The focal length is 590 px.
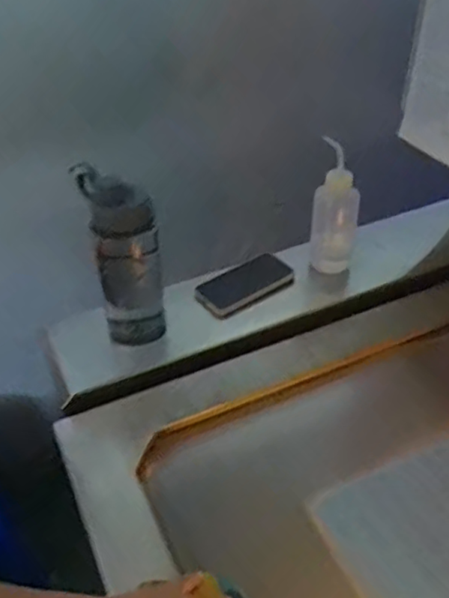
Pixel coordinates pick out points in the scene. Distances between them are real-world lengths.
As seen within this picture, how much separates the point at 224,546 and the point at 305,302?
40.0 centimetres

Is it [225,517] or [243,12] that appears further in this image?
[243,12]

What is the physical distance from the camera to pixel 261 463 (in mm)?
826

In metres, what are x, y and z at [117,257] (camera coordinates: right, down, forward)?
(-0.144, -0.056, 0.793)

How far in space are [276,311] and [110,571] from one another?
17.45 inches

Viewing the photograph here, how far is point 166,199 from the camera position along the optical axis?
1.415m

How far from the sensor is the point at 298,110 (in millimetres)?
1488

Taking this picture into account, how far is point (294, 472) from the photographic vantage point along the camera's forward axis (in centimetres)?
83.5

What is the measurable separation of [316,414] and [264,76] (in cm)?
87.2

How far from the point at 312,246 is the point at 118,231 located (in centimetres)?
36.5

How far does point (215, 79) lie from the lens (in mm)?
1309

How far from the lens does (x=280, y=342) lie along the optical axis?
2.956ft

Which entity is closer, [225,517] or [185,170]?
[225,517]

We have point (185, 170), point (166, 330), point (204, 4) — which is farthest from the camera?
point (185, 170)

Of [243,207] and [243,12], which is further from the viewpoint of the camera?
[243,207]

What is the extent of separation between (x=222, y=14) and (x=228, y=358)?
783mm

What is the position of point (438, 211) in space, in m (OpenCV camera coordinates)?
(0.411, -0.168, 1.147)

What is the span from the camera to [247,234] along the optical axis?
1.572m

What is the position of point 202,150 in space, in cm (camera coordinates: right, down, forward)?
(-5.3, -35.9, 142.1)

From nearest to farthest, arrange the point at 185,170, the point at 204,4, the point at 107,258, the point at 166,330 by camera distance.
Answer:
the point at 107,258
the point at 166,330
the point at 204,4
the point at 185,170

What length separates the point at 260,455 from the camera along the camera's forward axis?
2.716 feet

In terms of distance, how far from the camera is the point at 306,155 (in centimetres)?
153.2

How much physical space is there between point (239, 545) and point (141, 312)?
35.0cm
